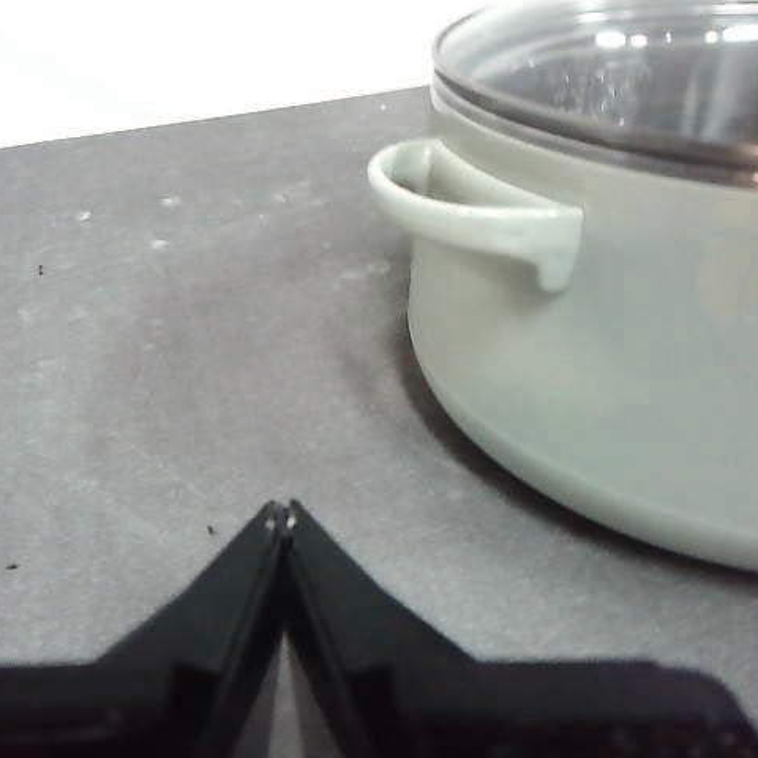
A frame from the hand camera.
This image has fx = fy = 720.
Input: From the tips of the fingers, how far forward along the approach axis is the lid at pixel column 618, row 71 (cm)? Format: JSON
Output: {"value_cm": 23.1}
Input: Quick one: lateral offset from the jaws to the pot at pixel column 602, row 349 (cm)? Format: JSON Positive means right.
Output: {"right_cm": 9.1}
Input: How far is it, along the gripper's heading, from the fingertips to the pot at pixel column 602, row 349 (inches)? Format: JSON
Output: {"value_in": 3.1}
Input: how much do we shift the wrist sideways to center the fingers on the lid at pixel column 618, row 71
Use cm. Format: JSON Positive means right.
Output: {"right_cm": 14.8}
